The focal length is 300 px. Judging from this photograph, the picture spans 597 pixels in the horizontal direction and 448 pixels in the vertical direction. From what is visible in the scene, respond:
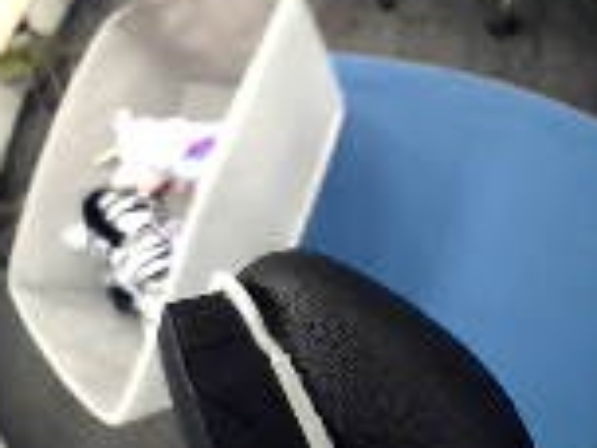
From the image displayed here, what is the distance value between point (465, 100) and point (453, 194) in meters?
0.10

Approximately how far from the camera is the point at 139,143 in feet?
0.88

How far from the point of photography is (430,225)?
29.5cm

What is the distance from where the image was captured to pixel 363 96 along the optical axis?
32.8 cm

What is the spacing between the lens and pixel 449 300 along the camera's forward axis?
11.05 inches

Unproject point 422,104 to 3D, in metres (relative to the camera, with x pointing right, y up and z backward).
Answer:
(0.135, 0.120, -0.310)

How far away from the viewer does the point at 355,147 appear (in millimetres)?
324

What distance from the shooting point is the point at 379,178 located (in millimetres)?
313

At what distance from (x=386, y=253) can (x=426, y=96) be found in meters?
0.17

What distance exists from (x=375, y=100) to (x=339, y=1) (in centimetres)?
120.0

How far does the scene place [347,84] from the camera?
335mm

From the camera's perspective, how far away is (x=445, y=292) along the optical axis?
0.28 m

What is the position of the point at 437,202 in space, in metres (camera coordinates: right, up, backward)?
(0.135, 0.019, -0.295)

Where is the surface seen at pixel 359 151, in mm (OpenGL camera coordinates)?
(65, 74, -322)

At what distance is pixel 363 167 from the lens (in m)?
0.32
